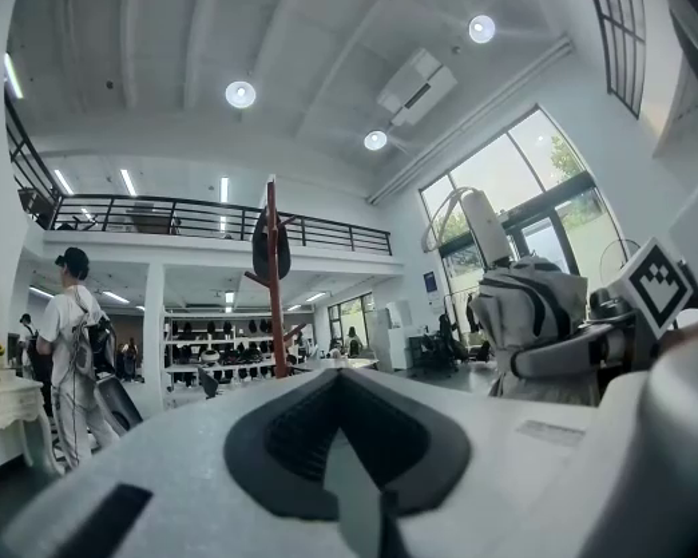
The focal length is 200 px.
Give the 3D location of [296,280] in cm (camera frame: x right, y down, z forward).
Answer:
(-118.2, 3.3, 441.6)

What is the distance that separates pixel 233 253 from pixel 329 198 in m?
2.99

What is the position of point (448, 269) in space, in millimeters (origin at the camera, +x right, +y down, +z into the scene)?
(2402, -216, 4654)

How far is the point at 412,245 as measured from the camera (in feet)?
16.94

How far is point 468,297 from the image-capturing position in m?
4.05

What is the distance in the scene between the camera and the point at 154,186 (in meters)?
3.11

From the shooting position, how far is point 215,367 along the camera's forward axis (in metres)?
2.66

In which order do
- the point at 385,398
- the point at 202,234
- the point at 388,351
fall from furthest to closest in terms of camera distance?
1. the point at 388,351
2. the point at 202,234
3. the point at 385,398

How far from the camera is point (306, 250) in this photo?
154.18 inches

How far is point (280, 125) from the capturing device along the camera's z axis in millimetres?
3807

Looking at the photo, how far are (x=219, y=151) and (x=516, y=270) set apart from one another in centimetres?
545.7

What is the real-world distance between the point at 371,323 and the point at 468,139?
517.7 cm

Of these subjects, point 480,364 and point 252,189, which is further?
point 252,189

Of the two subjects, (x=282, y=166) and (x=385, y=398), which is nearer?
(x=385, y=398)

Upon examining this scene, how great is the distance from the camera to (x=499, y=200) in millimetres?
3533

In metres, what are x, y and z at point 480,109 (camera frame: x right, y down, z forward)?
(2.761, -3.401, 2.985)

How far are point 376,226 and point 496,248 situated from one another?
5.66 metres

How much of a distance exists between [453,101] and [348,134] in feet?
8.39

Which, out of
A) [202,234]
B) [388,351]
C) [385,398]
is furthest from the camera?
[388,351]

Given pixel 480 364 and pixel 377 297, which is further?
pixel 377 297

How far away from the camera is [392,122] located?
3775mm

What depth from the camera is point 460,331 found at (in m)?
4.28

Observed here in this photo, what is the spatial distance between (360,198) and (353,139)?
5.624 feet
